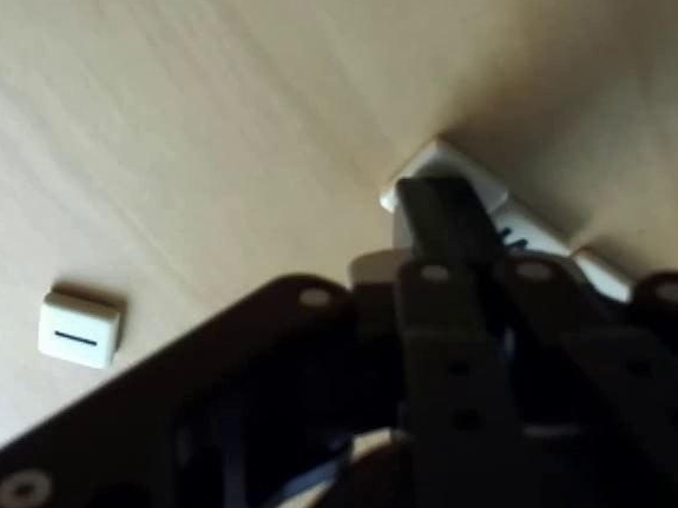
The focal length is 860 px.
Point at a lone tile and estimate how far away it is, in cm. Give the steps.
Pixel: (78, 330)
Edge pixels: (40, 320), (115, 340)
Size in pixels = sqrt((115 - 40)^2 + (340 - 320)^2) = 78 px
Actual size: about 1.8 cm
Distance from the camera = focal length * actual size / size in pixels = 860 * 1.8 / 78 = 19.8 cm
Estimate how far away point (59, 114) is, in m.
0.179
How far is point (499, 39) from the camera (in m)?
0.154
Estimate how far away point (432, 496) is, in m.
0.076
